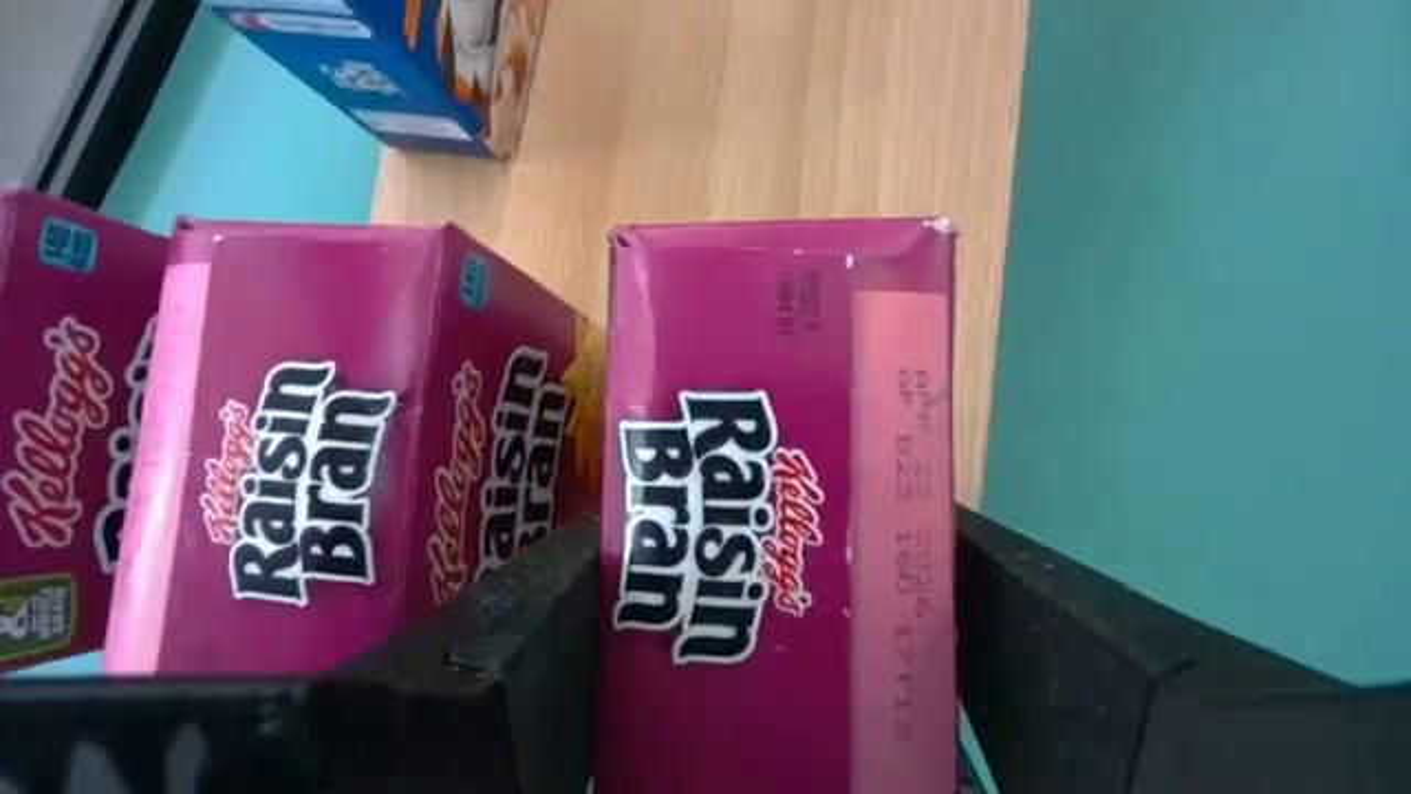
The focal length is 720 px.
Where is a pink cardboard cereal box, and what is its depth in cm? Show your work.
Position in the image: (777, 669)
Opposite edges: (605, 506), (951, 506)
Size in pixels = 951 - 605 = 346 px
Physical size ≈ 3.9 cm
Distance = focal length * physical size / size in pixels = 720 * 3.9 / 346 = 8.1 cm
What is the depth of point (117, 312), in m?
0.12
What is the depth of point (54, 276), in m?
0.11
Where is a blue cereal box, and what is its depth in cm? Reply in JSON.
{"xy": [419, 65], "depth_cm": 16.9}
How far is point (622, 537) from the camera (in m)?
0.08
